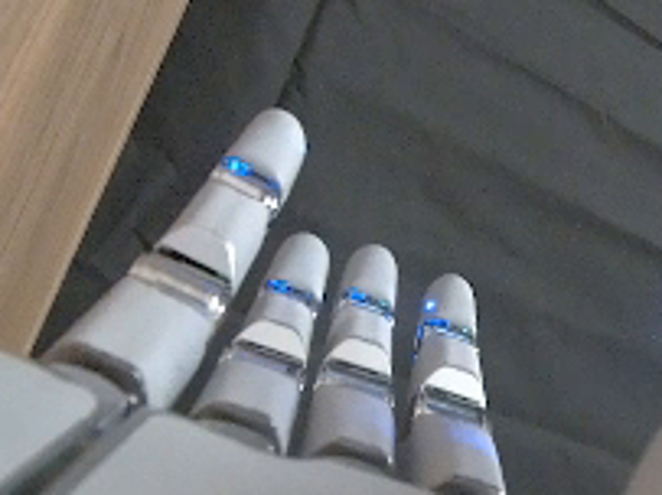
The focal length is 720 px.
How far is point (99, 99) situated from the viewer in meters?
0.453

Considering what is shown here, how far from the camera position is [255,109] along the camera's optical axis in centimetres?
62.3

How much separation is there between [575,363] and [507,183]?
7.16 inches

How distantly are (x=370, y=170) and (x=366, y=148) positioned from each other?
18mm

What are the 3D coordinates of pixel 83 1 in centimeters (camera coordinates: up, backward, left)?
(10.6, -37.8, 11.0)

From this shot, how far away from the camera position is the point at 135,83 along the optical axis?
499 millimetres

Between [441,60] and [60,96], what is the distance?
34.7cm

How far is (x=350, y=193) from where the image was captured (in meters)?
0.643

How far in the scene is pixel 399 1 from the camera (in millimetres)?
636

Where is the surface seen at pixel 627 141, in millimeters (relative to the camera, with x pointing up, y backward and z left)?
(98, -674, -295)

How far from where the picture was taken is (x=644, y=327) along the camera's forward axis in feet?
2.263

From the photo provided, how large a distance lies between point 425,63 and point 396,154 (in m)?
0.079

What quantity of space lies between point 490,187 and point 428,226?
69 millimetres

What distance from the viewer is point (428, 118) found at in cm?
64.8

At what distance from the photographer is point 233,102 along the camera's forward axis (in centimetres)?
62.2

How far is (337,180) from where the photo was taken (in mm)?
639

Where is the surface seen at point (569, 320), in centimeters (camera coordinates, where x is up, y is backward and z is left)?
(-6.7, -68.1, -23.8)
